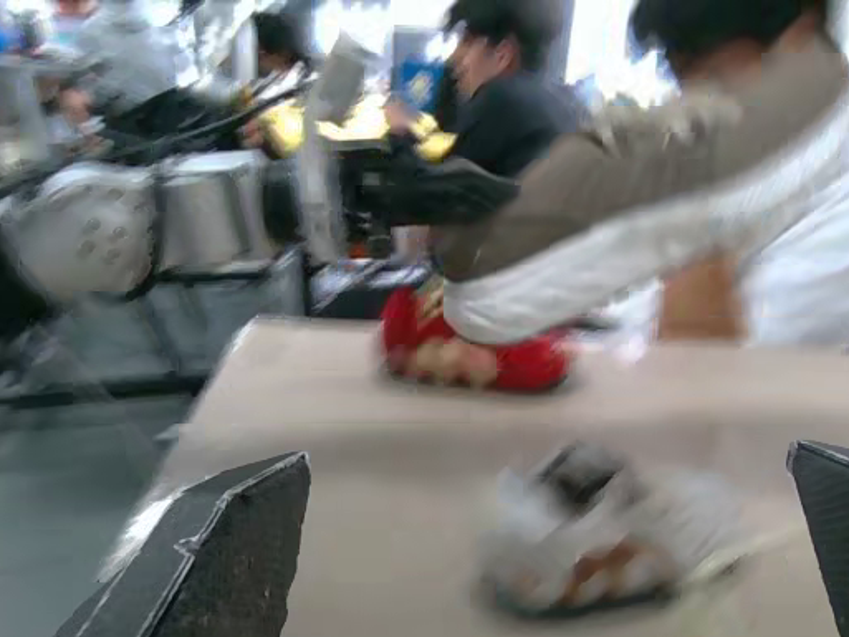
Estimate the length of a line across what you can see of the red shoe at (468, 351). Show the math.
Real span ≈ 14.9 cm
Opposite edges: (382, 326), (563, 379)
Apparent span = √((563 − 382)² + (379 − 326)²) = 189 px
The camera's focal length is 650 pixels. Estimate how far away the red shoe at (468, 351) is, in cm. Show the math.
Depth = focal length × real span ÷ apparent span = 650 × 14.9 ÷ 189 = 51.2 cm
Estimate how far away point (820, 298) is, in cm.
71.0
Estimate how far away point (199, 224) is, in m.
0.365
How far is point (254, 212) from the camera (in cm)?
37.2
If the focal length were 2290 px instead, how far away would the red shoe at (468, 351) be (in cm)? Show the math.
Depth = focal length × real span ÷ apparent span = 2290 × 14.9 ÷ 189 = 180.5 cm
